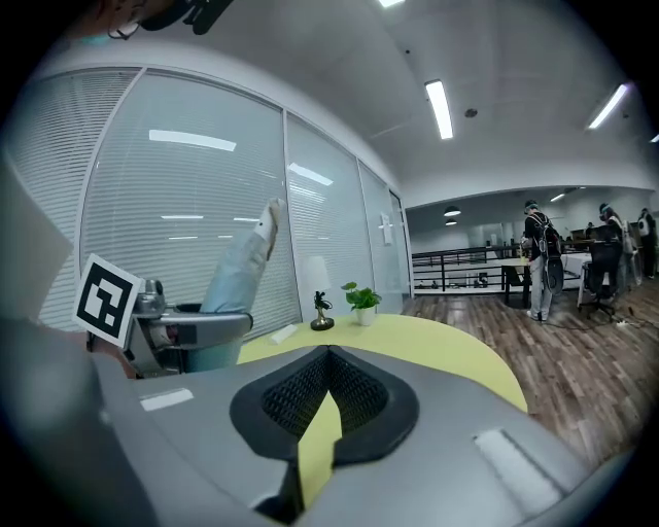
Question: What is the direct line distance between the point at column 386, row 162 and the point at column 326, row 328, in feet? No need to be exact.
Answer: 11 feet

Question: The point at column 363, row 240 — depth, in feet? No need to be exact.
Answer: 6 feet

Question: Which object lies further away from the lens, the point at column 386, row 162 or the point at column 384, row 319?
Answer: the point at column 386, row 162

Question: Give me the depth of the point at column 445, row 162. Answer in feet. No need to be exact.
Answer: 9 feet

